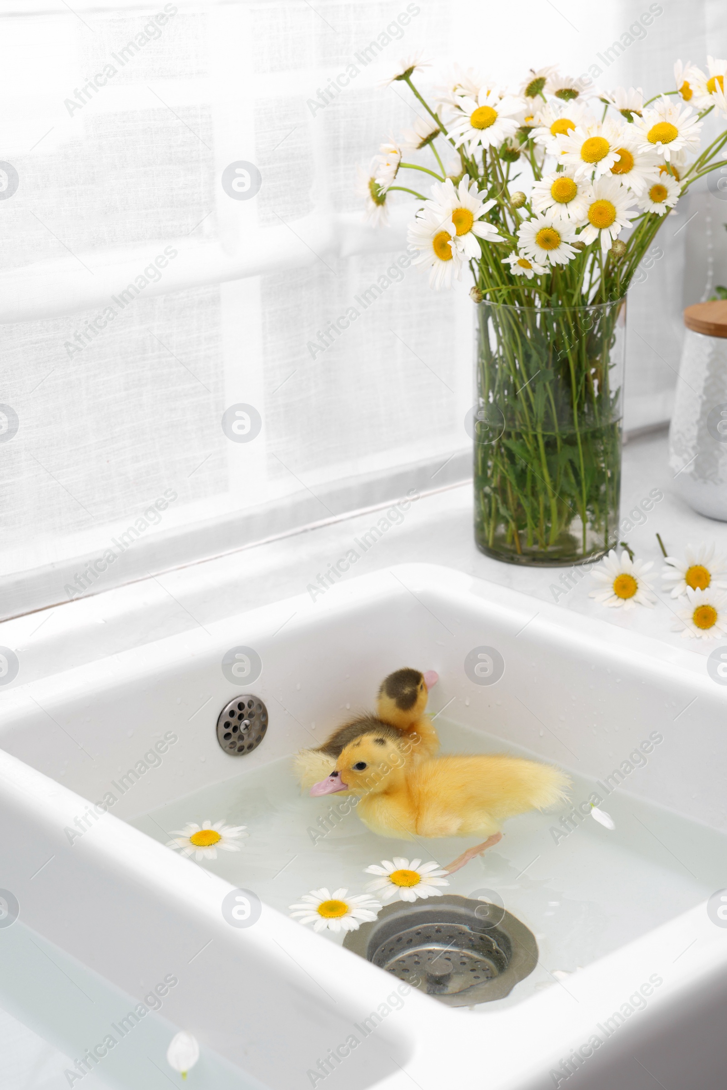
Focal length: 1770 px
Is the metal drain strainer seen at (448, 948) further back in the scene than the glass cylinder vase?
nope
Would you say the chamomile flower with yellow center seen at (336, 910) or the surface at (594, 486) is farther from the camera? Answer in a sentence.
It's the surface at (594, 486).
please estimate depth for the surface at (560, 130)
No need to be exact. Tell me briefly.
Maybe 1.2 m.
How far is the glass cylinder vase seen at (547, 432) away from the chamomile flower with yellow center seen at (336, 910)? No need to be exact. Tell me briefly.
approx 0.4 m
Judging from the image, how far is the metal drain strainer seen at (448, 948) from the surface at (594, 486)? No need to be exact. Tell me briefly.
~0.4 m
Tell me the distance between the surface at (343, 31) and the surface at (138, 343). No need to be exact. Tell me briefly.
Around 0.3 m.
